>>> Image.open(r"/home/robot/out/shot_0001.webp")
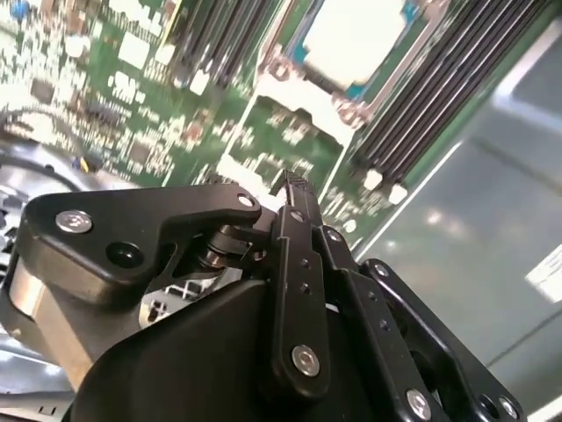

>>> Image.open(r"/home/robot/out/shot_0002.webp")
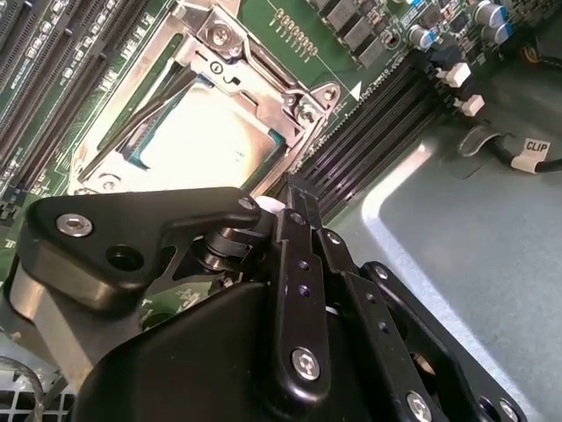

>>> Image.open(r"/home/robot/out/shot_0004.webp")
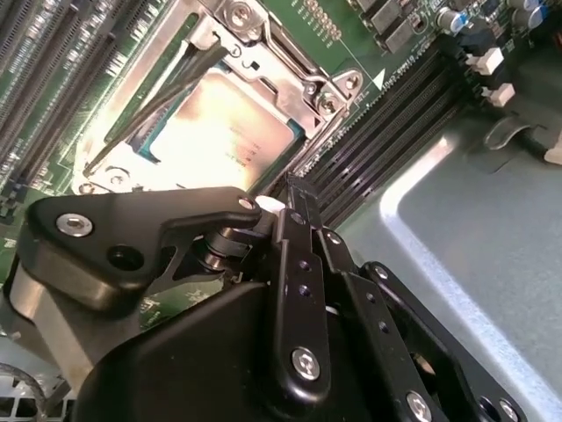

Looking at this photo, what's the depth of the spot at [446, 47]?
13.1 cm.
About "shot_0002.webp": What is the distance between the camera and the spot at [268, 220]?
11.9 cm.
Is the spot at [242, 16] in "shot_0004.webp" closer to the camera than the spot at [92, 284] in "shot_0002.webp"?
No.
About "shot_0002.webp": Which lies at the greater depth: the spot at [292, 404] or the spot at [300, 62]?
The spot at [300, 62].
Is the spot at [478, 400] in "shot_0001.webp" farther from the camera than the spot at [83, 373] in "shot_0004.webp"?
Yes.
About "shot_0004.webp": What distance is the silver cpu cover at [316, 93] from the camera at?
12.7 cm.
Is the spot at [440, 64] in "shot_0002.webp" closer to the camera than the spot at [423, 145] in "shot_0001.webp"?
Yes.
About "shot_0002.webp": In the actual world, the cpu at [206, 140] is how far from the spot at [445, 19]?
10.8 cm.
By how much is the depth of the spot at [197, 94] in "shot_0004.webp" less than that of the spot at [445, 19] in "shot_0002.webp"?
2.8 cm.
